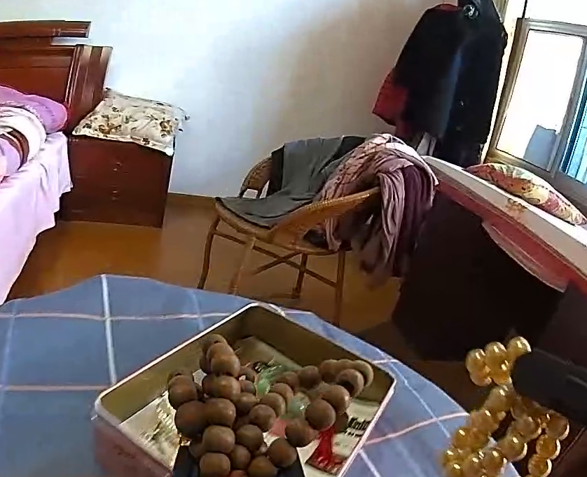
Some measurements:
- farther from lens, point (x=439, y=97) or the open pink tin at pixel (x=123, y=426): Point (x=439, y=97).
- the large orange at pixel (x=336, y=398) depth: No large orange in view.
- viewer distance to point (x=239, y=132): 2.54 m.
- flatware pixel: No flatware visible.
